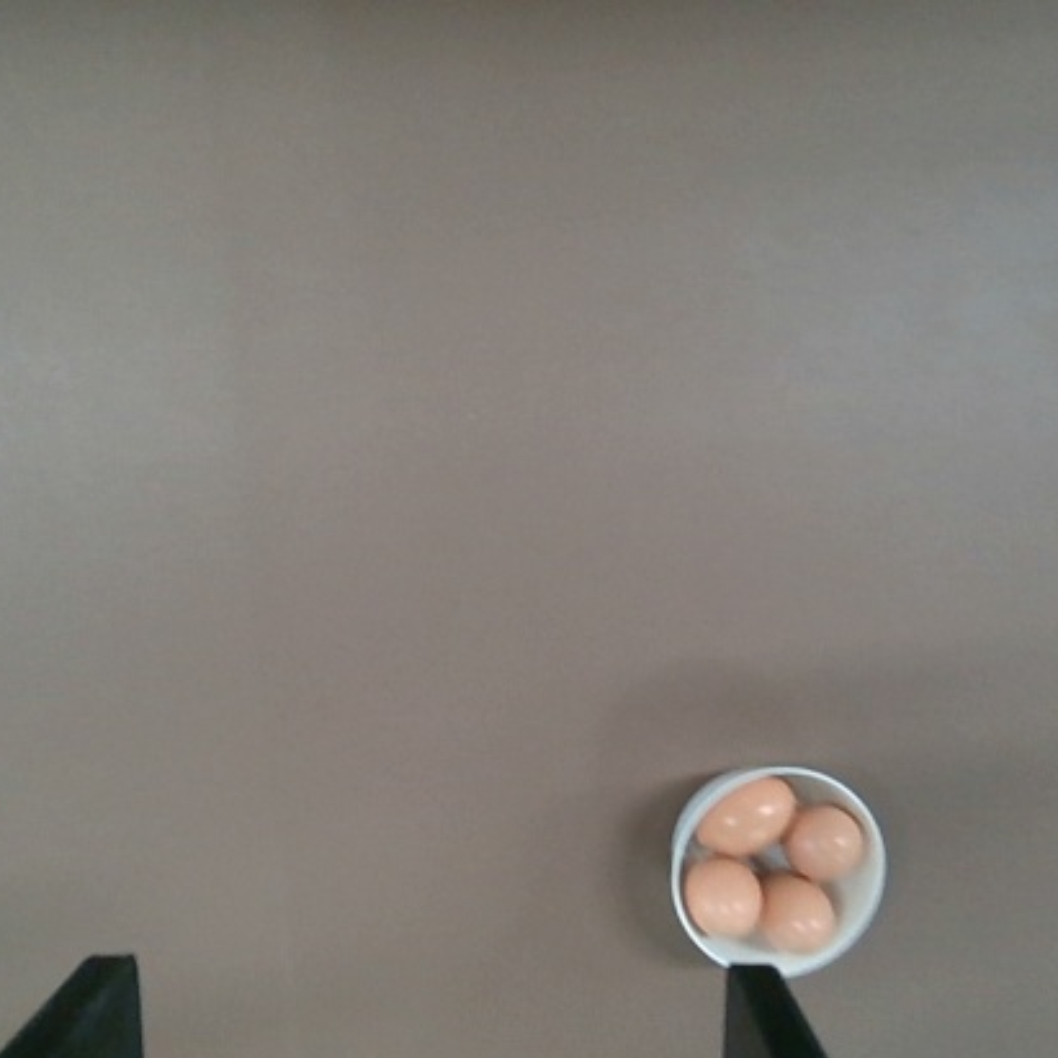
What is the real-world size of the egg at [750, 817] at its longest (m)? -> 0.055 m
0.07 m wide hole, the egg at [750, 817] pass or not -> yes
